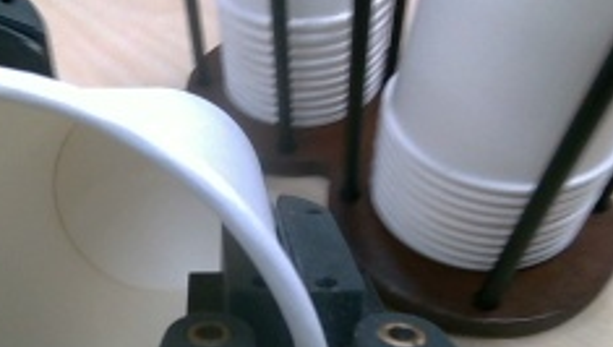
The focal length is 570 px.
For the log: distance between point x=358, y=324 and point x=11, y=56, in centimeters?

11.0 cm.

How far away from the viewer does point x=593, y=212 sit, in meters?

0.229 m.

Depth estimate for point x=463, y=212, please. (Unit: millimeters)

190 mm.

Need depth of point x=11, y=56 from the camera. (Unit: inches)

5.2 in.

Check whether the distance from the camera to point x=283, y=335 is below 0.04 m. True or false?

False.

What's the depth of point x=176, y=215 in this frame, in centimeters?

16.0 cm.

